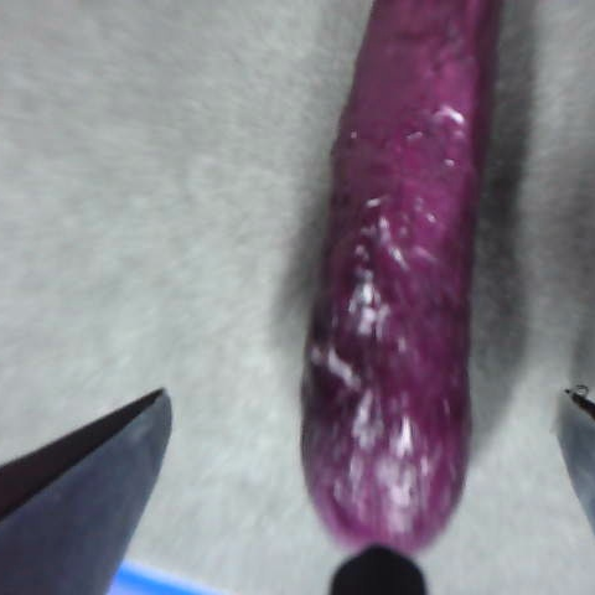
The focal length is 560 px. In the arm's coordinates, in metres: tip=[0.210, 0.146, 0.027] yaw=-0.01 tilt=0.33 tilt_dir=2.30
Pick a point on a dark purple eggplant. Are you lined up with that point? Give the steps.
Dark purple eggplant: at (387, 408)
Going straight down, the gripper lands at: (370, 403)
Offset right in the picture ≈ 0.007 m
Offset up in the picture ≈ 0.004 m
Picture right, in the arm's axes = (cos(yaw), sin(yaw)) = (cos(-0.01), sin(-0.01)) = (1.000, -0.010)
Picture up, in the arm's axes = (-sin(yaw), cos(yaw)) = (0.010, 1.000)
Move = offset right · picture right + offset up · picture up = 0.007 · (1.000, -0.010) + 0.004 · (0.010, 1.000) = (0.007, 0.004) m
Target = tip + move = (0.210, 0.146) + (0.007, 0.004) = (0.217, 0.150) m
Length of the move = √(0.007² + 0.004²) = 0.008 m
Lined up (within 0.02 m)? 0.008 < 0.02, so yes
